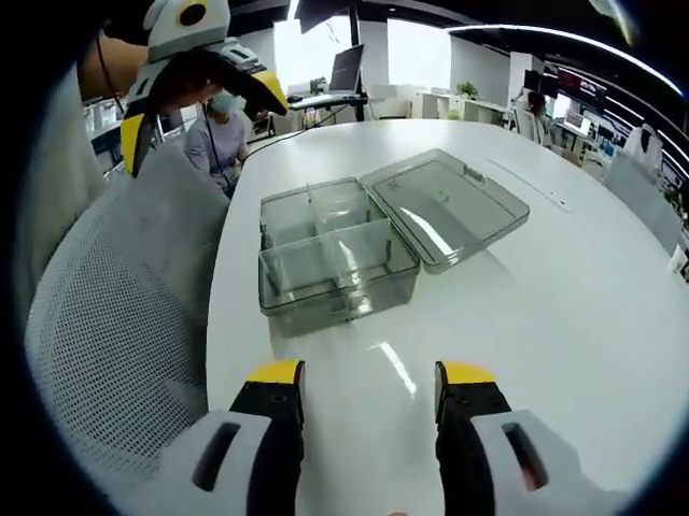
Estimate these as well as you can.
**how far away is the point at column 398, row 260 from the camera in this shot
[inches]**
Around 7.6in.

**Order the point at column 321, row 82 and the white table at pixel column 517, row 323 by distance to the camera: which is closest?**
Should be the white table at pixel column 517, row 323.

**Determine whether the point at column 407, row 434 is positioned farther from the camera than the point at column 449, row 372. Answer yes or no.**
Yes

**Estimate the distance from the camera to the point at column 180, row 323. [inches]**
Close to 6.9in.

